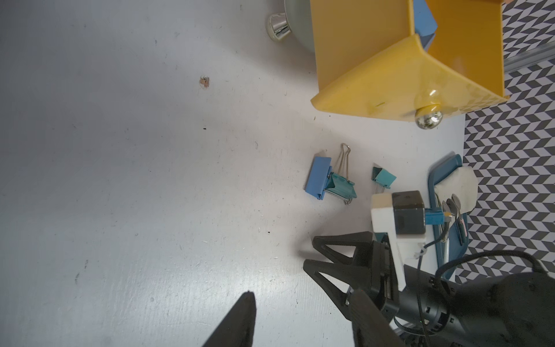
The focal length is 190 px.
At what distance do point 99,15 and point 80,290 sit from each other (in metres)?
0.204

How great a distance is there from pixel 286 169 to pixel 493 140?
0.806 meters

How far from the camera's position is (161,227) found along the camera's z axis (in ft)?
0.590

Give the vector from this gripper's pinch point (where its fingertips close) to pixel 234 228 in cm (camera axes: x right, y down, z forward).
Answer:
(-6.7, -0.5, 12.4)

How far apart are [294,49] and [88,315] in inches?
13.18

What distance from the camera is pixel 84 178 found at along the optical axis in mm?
152

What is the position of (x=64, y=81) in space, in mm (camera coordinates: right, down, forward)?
(-172, -74, 146)

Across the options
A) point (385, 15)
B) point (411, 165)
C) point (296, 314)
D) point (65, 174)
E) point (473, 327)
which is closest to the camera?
point (385, 15)

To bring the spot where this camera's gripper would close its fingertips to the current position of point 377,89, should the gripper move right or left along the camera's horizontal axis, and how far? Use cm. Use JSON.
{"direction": "right", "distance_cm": 5.6}

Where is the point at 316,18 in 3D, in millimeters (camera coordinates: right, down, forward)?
(18, -121, 150)

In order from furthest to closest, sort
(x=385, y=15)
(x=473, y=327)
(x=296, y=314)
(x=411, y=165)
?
(x=411, y=165) → (x=296, y=314) → (x=473, y=327) → (x=385, y=15)

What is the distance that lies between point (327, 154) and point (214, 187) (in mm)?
174

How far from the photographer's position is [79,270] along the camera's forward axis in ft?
0.492

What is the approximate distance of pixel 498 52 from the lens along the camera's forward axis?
0.217m

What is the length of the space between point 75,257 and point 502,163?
99.0cm

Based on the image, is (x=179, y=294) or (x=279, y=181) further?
(x=279, y=181)

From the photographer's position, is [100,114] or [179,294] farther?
[179,294]

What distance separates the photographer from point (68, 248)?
147 millimetres

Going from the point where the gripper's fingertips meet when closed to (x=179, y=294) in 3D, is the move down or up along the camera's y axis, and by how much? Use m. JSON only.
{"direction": "down", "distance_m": 0.048}

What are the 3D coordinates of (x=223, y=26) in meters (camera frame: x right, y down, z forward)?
(-0.077, -0.163, 0.211)

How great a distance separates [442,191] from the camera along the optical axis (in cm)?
52.0

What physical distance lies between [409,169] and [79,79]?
525 mm

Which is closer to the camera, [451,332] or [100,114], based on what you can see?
[100,114]

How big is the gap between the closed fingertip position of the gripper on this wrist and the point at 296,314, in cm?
20.7

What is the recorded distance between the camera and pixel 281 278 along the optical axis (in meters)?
0.254

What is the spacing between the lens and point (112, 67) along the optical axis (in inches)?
6.33

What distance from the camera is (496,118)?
0.659m
